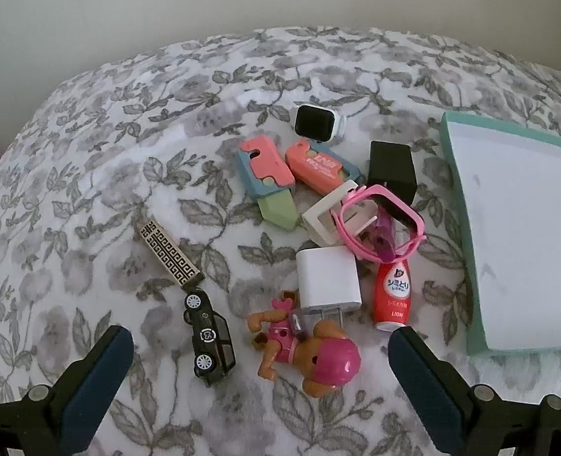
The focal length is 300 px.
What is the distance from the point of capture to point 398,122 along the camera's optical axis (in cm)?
30.3

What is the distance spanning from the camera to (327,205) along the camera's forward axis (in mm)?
227

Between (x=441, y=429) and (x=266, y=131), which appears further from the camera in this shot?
(x=266, y=131)

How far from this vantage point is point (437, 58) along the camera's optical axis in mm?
369

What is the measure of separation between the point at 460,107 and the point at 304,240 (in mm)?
265

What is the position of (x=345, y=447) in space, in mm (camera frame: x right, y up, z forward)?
(47, -146, 161)

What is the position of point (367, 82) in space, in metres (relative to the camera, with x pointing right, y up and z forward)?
(0.111, 0.182, 0.336)

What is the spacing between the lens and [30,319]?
242mm

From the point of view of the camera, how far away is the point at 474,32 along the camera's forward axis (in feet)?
1.34

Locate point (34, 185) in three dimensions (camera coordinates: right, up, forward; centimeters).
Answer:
(-39.5, 7.6, 36.6)

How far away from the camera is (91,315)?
23.7cm

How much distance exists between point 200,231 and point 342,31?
42.6 cm

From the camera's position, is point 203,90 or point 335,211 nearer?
point 335,211

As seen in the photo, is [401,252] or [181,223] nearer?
[401,252]

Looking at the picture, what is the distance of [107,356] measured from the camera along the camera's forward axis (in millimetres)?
80

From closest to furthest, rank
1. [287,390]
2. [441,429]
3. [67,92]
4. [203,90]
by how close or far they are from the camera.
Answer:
1. [441,429]
2. [287,390]
3. [203,90]
4. [67,92]

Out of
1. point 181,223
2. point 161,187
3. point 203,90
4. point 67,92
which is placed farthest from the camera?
point 67,92

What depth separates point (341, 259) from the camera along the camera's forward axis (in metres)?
0.21

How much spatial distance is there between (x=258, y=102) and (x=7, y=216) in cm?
43.9

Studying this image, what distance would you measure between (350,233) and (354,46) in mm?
359

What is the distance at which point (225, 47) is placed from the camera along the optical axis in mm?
461

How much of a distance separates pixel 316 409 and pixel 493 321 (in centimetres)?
15.2

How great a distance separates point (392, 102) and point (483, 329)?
265 mm
